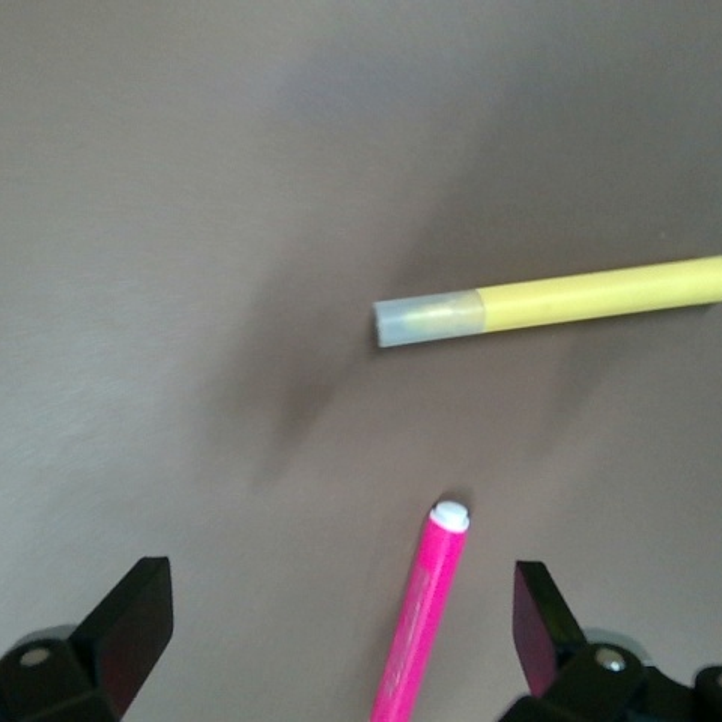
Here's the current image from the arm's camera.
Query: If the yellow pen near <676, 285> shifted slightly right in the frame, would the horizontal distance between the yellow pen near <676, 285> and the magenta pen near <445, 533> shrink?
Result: No.
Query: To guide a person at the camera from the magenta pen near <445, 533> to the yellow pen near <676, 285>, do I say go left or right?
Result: Right.
